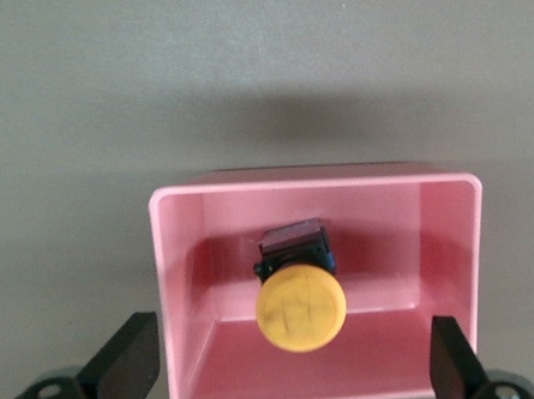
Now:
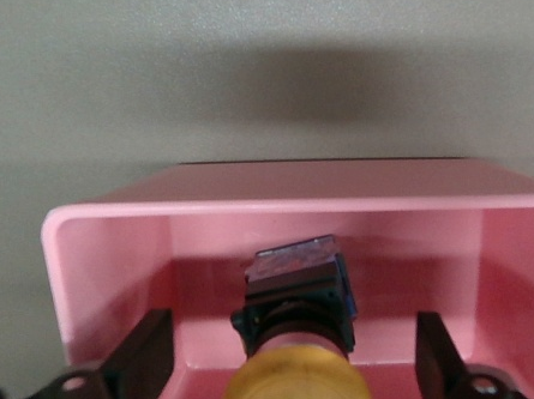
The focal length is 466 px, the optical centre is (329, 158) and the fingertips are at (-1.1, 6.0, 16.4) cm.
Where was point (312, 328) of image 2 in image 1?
[308, 263]
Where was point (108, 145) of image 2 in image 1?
[161, 159]
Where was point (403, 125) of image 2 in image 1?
[363, 141]
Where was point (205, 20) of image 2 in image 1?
[229, 74]
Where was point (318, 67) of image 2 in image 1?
[305, 103]
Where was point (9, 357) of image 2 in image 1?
[81, 318]
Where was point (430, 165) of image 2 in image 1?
[380, 166]
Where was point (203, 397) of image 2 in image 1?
[227, 338]
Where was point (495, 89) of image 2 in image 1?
[423, 115]
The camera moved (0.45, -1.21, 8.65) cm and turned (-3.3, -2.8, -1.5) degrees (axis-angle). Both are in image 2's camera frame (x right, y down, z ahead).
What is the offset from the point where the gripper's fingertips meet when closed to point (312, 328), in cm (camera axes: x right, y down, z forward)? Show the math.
In image 1: (308, 263)
Lens distortion: small
Corrected for the turn = (308, 263) rotated by (3.3, 2.8, 1.5) degrees = (329, 235)
Parallax in y = 235 - 328 = -93 px
Pixels from centre = 235 - 158 = 77 px
Depth = (focal length * move down - pixels from centre * move ahead) / parallax = (466 * (-1.21) - 77 * 8.65) / (-93) = (-563.86 - 666.05) / (-93) = -1229.91 / (-93) = 13.2 cm
Right of the camera = (x - centre x) * depth / focal length = (312 - 329) * 13.2 / 466 = -0.5 cm
Down from the camera = (y - centre y) * depth / focal length = (328 - 158) * 13.2 / 466 = 4.8 cm
Offset = (right, down, depth) - fingertips = (-0.5, 4.8, 13.2) - (-1.1, 6.0, 16.4) = (0.6, -1.2, -3.2) cm
Between the fingers? maybe
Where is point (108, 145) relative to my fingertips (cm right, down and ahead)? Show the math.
In image 1: (161, 159)
Lens distortion: small
Corrected for the turn = (161, 159) rotated by (3.3, 2.8, 1.5) degrees = (186, 128)
Parallax in x = 186 - 108 = 78 px
Pixels from centre = 186 - 329 = -143 px
Depth = (focal length * move right - pixels from centre * move ahead) / parallax = (466 * 0.45 - (-143) * 8.65) / 78 = (209.7 - (-1236.95)) / 78 = 1446.65 / 78 = 18.5 cm
Right of the camera = (x - centre x) * depth / focal length = (108 - 329) * 18.5 / 466 = -8.8 cm
Down from the camera = (y - centre y) * depth / focal length = (145 - 158) * 18.5 / 466 = -0.5 cm
Offset = (right, down, depth) - fingertips = (-8.8, -0.5, 18.5) - (-1.1, 6.0, 16.4) = (-7.7, -6.5, 2.1) cm
Between the fingers? no
